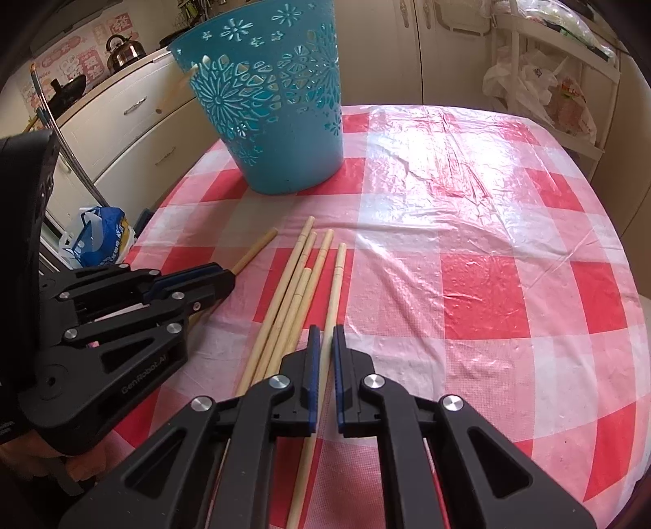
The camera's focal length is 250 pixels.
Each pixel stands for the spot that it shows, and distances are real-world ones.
The straight-line distance between pixel (407,264) and pixel (279,391) is 106 mm.
The straight-line distance between pixel (246,248) and pixel (258,229) is 19 mm.
The straight-line distance between pixel (437,104) and pixel (259,384) is 992 mm.
The estimated depth of pixel (279,391) from the camera is 72 mm.
Pixel (246,248) has a depth from the camera of 179 mm.
